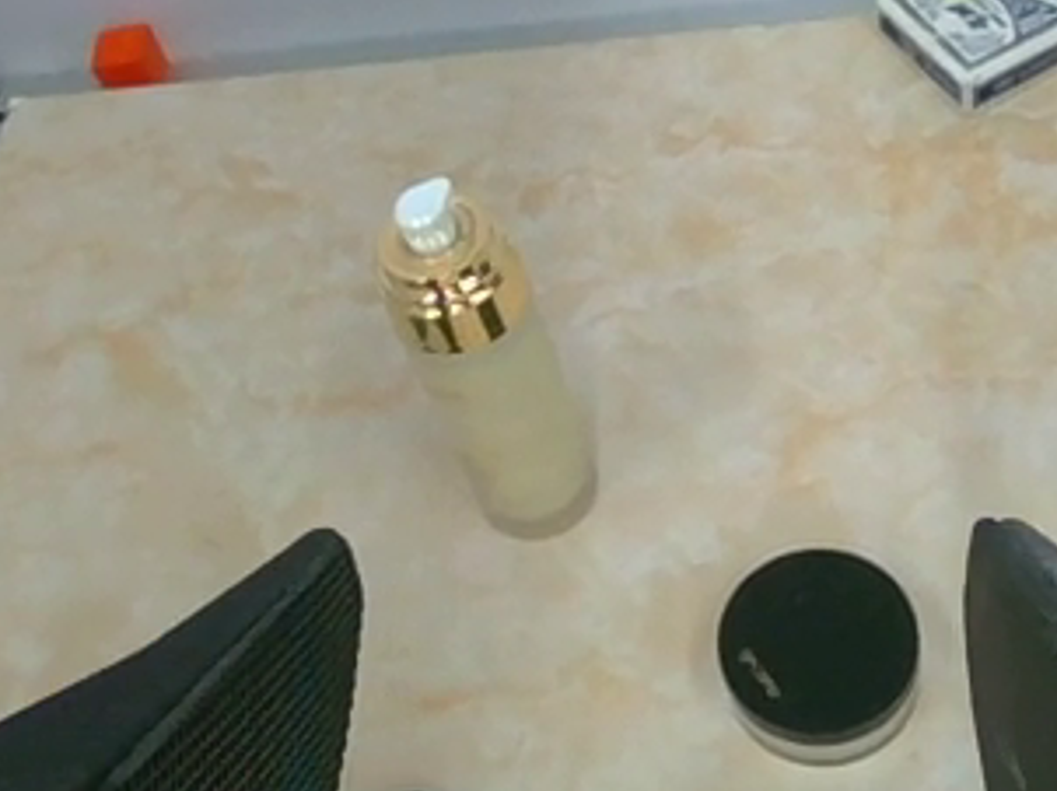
Checking: how far is the white bottle at (456,288) from the black round compact at (817,621) (centimeters)? Format: JSON Answer: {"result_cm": 15.2}
What's the range from the camera to the white bottle at (456,288) (centimeters)? Format: JSON Answer: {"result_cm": 43.0}
I'm curious how wide the white bottle at (456,288) is. (Unit: centimeters) Format: JSON Answer: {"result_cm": 3.9}
Do you know how wide the black round compact is (centimeters)? Format: JSON Answer: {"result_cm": 6.1}
Find the depth of the black round compact. (Unit: centimeters) Format: JSON Answer: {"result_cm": 47.0}
